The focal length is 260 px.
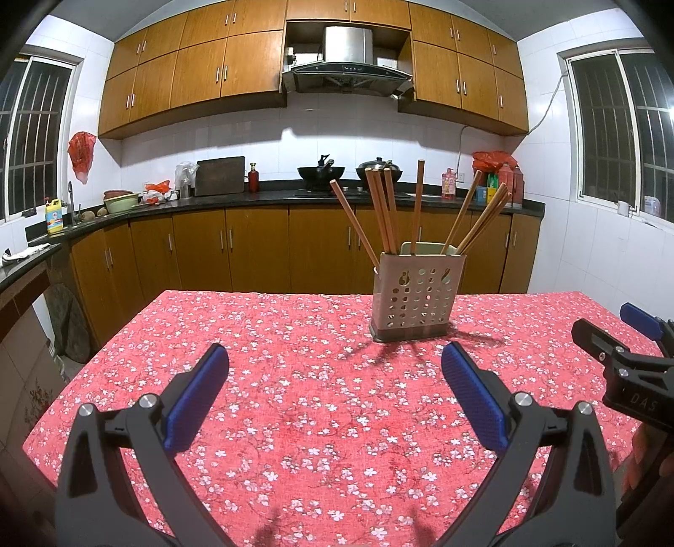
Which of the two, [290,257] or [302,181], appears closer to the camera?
[290,257]

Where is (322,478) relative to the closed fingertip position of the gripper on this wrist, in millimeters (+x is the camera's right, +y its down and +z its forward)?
(-12, 149, 49)

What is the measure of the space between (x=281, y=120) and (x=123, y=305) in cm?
177.1

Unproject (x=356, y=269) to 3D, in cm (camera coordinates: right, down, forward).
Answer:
(12.3, -3.4, 158.7)

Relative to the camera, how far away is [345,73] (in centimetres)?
129.1

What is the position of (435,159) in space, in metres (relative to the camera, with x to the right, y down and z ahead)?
(0.836, -0.969, 1.918)

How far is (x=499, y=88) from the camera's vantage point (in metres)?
1.370

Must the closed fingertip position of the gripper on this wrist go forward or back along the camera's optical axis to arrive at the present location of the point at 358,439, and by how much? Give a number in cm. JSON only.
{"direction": "forward", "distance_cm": 9.3}

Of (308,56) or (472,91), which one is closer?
(472,91)

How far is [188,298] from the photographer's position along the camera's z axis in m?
0.496

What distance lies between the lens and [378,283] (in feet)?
1.216

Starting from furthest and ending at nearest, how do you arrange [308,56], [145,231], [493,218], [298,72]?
1. [308,56]
2. [145,231]
3. [298,72]
4. [493,218]

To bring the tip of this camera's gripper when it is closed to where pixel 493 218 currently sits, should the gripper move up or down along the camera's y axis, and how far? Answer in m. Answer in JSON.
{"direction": "up", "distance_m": 0.116}

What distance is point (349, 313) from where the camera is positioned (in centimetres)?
47.5

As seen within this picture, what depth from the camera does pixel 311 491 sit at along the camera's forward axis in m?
0.165

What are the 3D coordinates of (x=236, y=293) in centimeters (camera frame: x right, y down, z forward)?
(-21.6, 4.2, 53.0)

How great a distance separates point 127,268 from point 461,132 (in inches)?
112.19

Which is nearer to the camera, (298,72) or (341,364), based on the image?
(341,364)

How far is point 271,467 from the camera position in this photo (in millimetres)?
185

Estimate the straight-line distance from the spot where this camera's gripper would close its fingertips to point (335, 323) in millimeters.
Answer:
316

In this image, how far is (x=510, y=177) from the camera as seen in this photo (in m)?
1.624

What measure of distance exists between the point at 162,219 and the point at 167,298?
47.16 inches

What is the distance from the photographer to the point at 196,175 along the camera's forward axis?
1.735 meters

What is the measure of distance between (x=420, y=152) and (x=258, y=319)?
199.7 centimetres

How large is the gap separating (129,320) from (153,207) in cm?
79.6

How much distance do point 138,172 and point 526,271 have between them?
347.7cm

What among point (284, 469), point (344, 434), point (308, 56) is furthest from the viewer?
point (308, 56)
